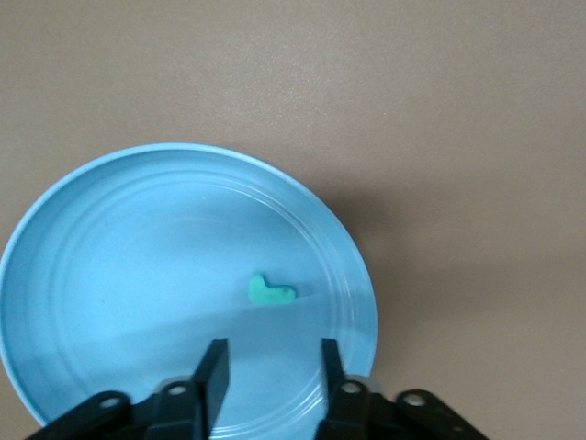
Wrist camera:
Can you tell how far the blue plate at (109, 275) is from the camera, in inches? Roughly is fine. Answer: 8 inches
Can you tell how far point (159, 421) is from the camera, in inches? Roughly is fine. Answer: 4 inches
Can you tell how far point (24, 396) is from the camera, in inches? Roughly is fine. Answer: 8 inches
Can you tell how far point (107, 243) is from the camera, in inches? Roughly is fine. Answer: 8 inches
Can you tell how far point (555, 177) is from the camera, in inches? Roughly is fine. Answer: 8 inches
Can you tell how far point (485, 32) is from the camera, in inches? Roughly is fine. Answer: 7 inches
